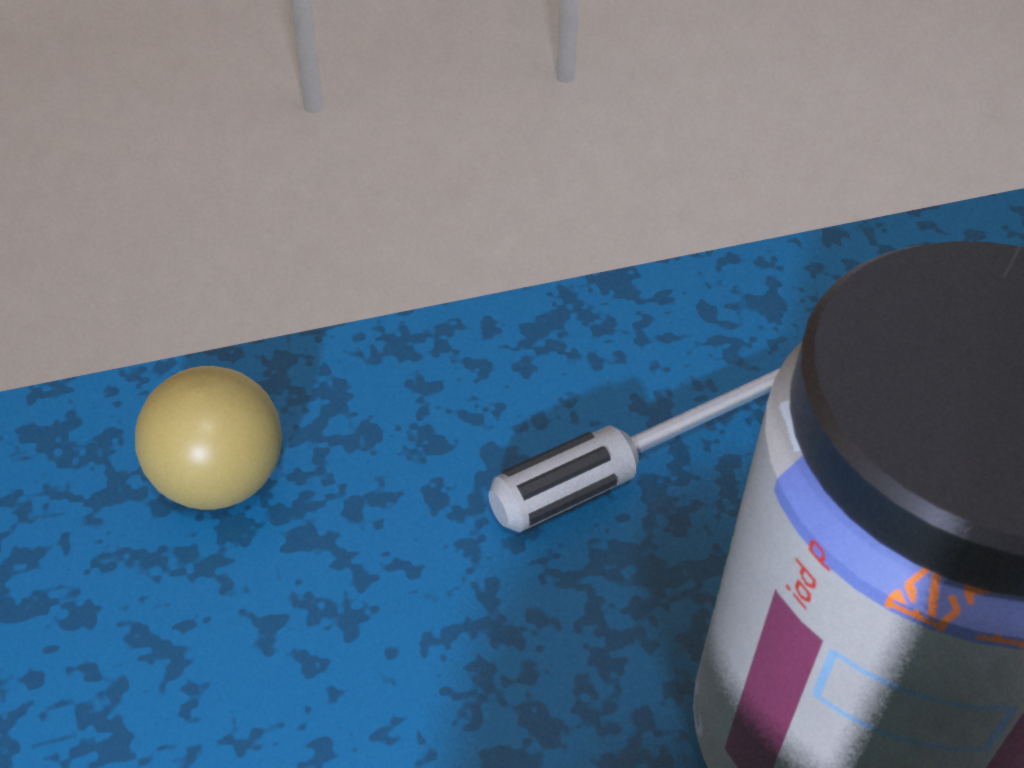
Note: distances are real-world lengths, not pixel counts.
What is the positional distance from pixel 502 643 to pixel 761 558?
0.359 ft

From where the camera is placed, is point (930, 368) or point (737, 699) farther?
point (737, 699)

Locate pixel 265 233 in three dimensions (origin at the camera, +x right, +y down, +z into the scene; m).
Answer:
(-0.324, -0.198, 1.664)

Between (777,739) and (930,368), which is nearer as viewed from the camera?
(930,368)

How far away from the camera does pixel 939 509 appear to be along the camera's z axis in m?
0.199

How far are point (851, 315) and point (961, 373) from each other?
0.022 m

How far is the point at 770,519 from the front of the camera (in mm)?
234

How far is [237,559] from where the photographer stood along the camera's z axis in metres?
0.349

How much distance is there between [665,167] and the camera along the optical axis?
1.770 metres

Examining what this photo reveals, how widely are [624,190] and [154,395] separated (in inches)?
56.75

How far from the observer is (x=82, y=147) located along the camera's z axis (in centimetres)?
177.7

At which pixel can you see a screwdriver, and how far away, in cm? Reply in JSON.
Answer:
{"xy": [595, 463], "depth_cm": 35.2}

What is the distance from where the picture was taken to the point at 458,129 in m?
1.819

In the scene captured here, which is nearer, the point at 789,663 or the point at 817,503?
the point at 817,503

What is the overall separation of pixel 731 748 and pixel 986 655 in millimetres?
88

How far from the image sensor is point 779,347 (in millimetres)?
406

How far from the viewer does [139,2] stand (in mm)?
2024

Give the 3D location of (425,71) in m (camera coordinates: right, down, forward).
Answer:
(-0.131, -0.473, 1.913)
